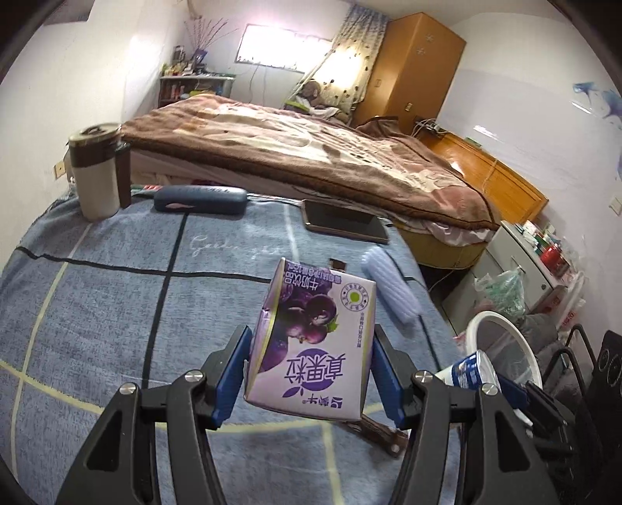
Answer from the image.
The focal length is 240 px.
1. Guess how far the purple milk-drink carton @ (315, 346) is from the lens. No need to be exact.
Roughly 10 centimeters.
2. What's the 3D distance the blue blanket-covered table @ (117, 303) to the purple milk-drink carton @ (315, 346)? No need to be exact.
About 22 centimeters.
3. Tell me the distance from the viewpoint to pixel (224, 330). No need to be exact.
It's roughly 21 centimeters from the lens.
